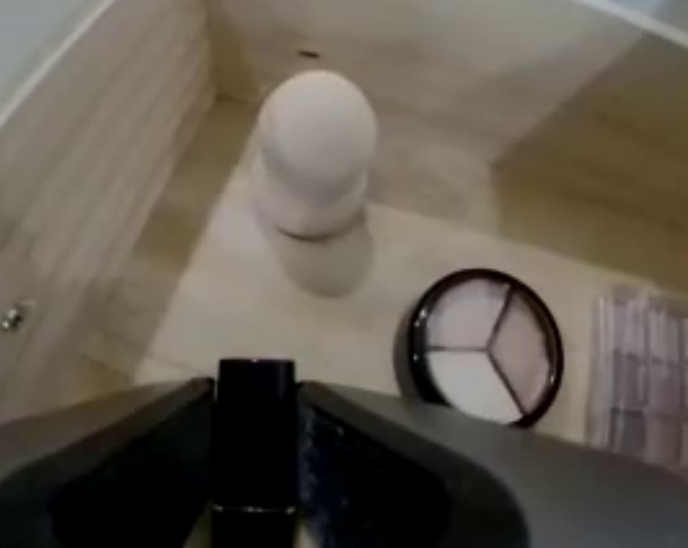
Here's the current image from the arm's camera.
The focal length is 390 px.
distance from camera to the spot at pixel (226, 301) = 4.9 inches
distance from camera to the spot at pixel (112, 259) = 4.4 inches
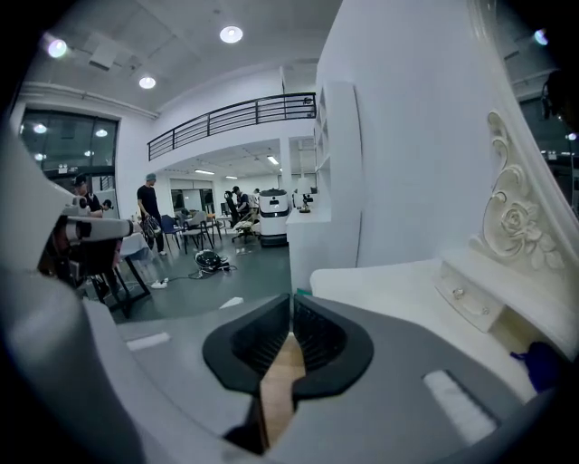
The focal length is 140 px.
distance from camera to the spot at pixel (271, 287) = 56.1 inches
distance from camera to the spot at pixel (384, 172) = 25.2 inches
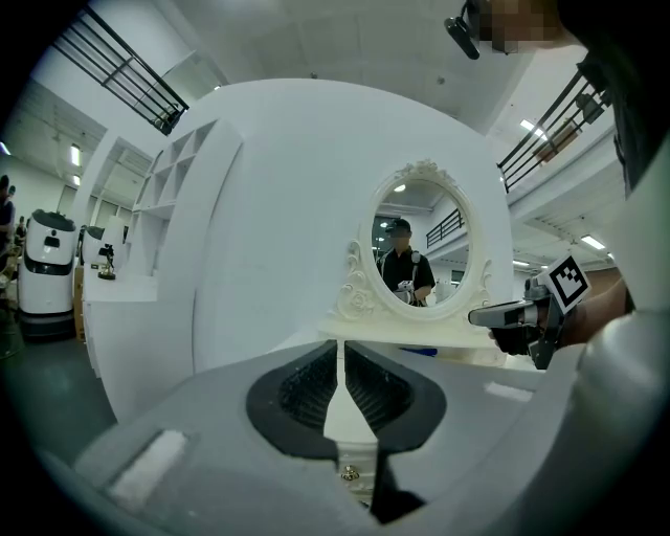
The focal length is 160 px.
distance from camera to the spot at pixel (469, 228) = 22.6 inches
distance from camera to the spot at pixel (252, 214) = 30.3 inches
